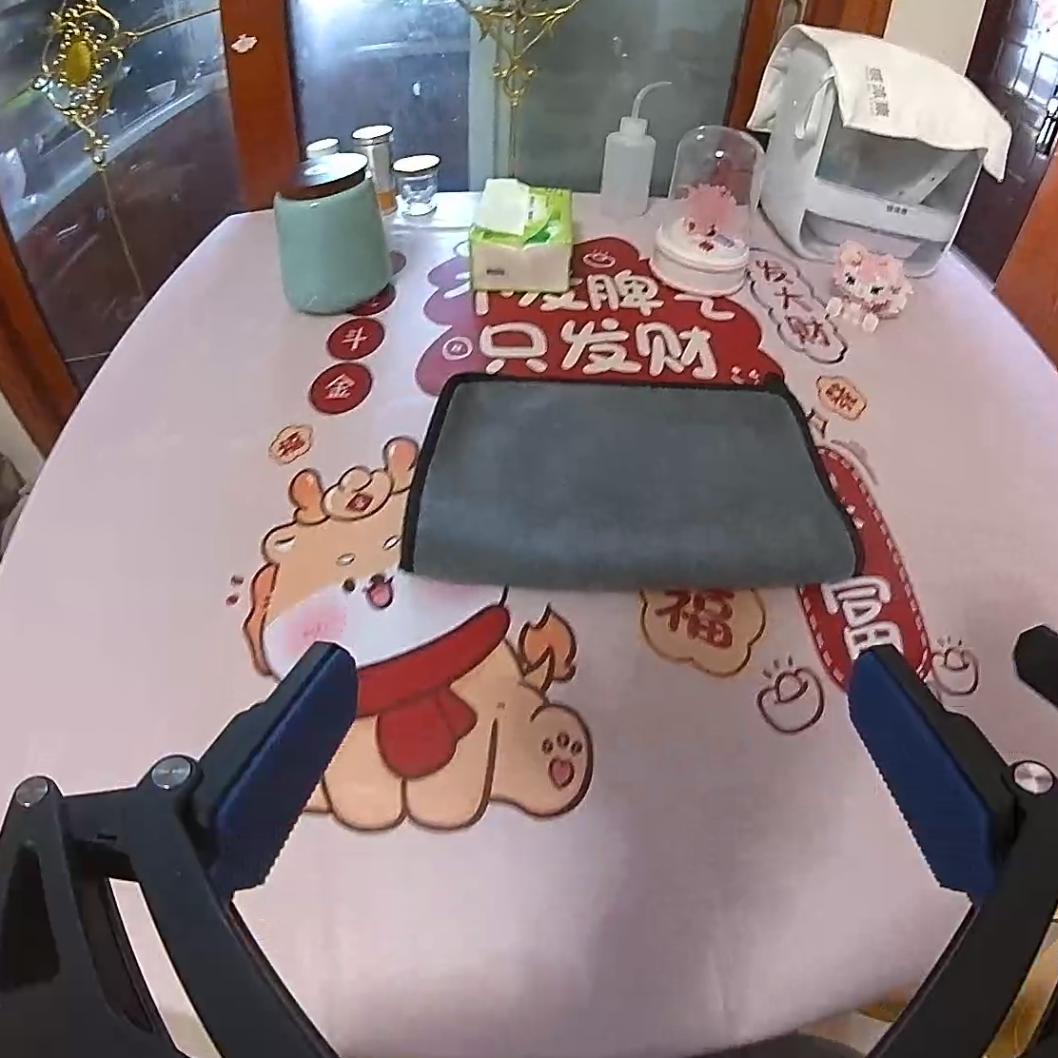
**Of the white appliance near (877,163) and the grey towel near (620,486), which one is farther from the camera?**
white appliance

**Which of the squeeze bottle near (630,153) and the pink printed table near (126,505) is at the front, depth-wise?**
pink printed table

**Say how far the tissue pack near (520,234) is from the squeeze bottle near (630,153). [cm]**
22.8

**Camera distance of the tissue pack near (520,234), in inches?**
20.3

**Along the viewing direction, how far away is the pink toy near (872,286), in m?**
0.552

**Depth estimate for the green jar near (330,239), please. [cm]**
45.6

